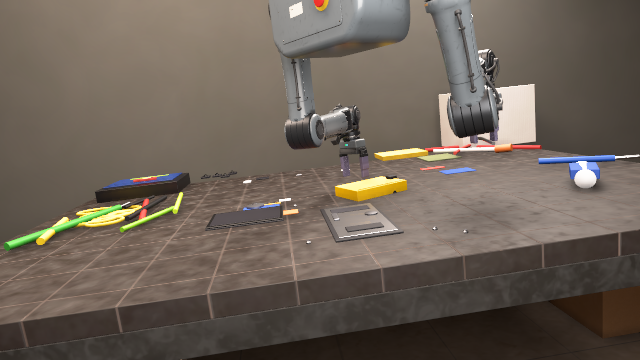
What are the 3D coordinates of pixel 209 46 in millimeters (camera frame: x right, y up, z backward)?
(-603, 728, -2327)

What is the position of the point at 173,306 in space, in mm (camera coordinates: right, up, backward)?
(-262, -227, -764)

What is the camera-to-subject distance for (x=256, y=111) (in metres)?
2.408

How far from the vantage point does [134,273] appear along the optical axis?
916 millimetres

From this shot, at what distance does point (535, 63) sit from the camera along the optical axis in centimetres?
254.1

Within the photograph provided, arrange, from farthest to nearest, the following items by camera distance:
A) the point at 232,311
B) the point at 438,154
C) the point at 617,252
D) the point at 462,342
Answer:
1. the point at 438,154
2. the point at 462,342
3. the point at 617,252
4. the point at 232,311

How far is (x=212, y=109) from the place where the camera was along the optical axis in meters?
2.380

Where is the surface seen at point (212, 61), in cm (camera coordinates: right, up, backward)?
(-59.0, 65.0, -234.0)

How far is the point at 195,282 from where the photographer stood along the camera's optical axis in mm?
826

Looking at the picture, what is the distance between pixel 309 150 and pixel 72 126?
129.8 cm

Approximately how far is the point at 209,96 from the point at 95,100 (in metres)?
0.605

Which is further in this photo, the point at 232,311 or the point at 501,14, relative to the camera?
the point at 501,14

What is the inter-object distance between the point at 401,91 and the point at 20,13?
2068mm

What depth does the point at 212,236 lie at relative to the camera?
1.136m

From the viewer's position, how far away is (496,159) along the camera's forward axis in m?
1.844

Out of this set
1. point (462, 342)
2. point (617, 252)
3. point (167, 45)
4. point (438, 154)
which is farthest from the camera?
point (167, 45)

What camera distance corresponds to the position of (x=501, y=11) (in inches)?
97.26

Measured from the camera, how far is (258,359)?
6.258 ft

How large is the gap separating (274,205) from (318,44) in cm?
64.3

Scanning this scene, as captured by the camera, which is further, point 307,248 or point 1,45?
point 1,45

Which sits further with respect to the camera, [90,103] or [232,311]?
[90,103]

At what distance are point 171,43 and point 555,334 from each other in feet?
7.695

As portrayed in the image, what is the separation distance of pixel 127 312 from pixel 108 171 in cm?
183.9
